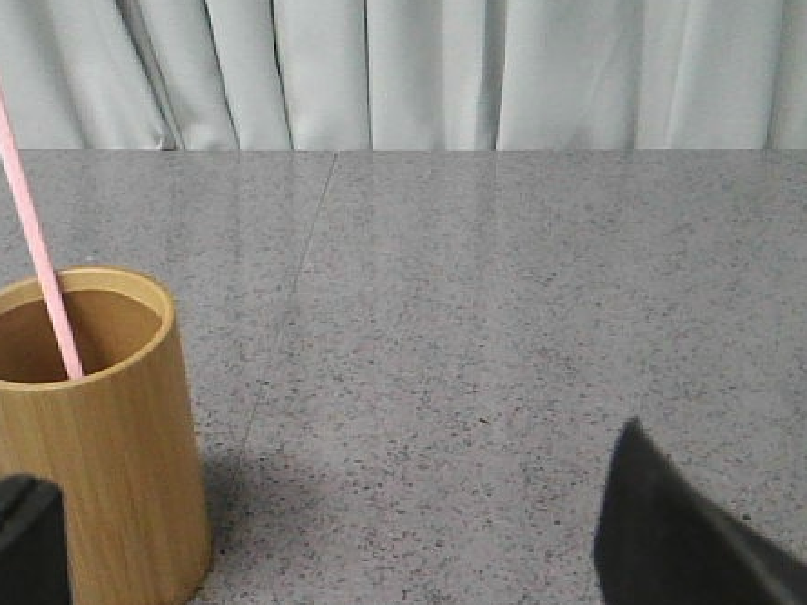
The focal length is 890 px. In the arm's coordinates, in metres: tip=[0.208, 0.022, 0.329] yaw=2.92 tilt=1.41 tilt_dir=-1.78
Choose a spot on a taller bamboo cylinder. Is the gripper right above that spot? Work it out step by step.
Taller bamboo cylinder: pixel (88, 446)
Where the gripper would land: below the picture
Gap right in the picture: about -0.094 m
Gap up in the picture: about 0.160 m
Picture right, in the arm's axes = (cos(yaw), sin(yaw)) = (cos(2.92), sin(2.92)) = (-0.976, 0.220)
Picture up, in the arm's axes = (-sin(yaw), cos(yaw)) = (-0.220, -0.976)
Move = gap right * picture right + gap up * picture up = -0.094 * (-0.976, 0.220) + 0.160 * (-0.220, -0.976) = (0.057, -0.177) m
Target = tip + move = (0.208, 0.022) + (0.057, -0.177) = (0.265, -0.155) m
Distance to move = sqrt(0.057^2 + (-0.177)^2) = 0.186 m
Lined up (within 0.02 m)? 0.186 >= 0.02, so no
